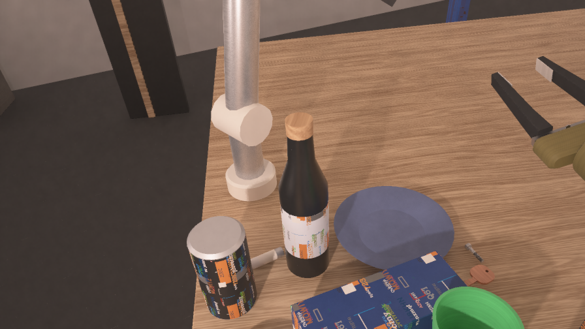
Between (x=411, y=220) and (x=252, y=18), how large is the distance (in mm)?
370

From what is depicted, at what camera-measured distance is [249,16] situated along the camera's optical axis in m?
0.541

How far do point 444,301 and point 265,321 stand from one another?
0.712 feet

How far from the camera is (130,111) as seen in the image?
2.677 m

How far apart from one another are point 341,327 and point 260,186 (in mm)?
295

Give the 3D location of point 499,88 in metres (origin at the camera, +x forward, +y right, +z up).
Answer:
(0.522, 0.261, 0.096)

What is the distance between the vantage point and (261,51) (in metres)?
1.198

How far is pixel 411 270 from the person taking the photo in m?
0.477

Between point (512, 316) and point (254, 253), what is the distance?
33.5cm

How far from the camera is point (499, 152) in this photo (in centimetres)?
75.0

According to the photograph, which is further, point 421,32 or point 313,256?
point 421,32

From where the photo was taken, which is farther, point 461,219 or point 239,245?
point 461,219

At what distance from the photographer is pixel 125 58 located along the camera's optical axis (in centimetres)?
246.5

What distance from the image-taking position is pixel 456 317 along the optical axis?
436mm

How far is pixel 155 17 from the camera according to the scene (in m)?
2.345

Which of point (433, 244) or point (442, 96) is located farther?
point (442, 96)

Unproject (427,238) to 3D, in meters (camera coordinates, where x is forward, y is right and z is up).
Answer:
(0.594, 0.193, -0.106)
